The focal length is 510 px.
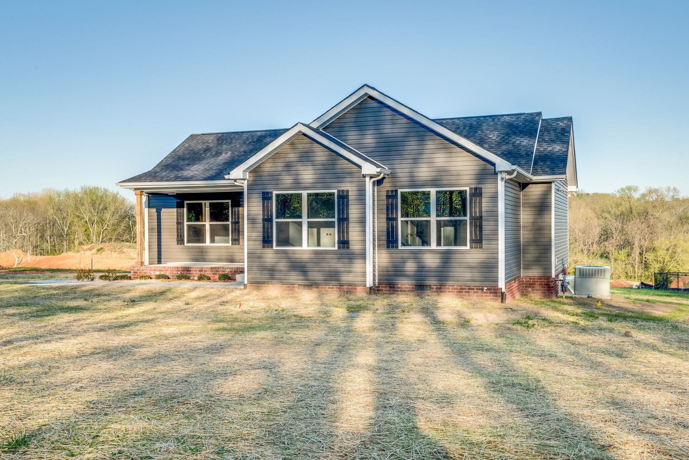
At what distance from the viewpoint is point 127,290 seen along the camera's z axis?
13.9 m

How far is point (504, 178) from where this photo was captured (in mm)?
12102

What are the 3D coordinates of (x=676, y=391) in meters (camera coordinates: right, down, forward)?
(3.41, 1.66, 5.27)

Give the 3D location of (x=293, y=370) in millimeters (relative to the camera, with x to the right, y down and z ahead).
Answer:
(-597, 1656, 6039)

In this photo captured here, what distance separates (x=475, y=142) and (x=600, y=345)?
8.41 m

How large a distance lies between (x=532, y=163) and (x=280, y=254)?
717cm

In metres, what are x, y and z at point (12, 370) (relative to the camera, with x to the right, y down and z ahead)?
(-3.90, 1.66, 6.02)

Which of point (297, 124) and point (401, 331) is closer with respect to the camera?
point (401, 331)

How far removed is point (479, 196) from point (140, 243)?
1050 cm

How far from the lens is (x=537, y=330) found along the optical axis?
8820 millimetres

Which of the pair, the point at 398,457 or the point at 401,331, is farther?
the point at 401,331

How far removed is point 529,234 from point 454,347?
25.7 ft

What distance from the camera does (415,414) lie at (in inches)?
176

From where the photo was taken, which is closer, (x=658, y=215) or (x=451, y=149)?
(x=451, y=149)

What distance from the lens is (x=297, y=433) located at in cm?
407

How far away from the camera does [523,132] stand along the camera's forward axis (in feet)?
49.6

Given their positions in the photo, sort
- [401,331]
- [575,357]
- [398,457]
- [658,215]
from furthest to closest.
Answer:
[658,215] → [401,331] → [575,357] → [398,457]

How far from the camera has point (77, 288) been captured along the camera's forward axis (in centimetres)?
1455

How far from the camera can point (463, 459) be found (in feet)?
11.8

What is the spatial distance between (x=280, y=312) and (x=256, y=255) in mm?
2969

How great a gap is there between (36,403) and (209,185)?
10658 mm

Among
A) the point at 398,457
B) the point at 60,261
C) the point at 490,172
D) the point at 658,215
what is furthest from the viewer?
the point at 658,215

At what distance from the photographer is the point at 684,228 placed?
1554 inches
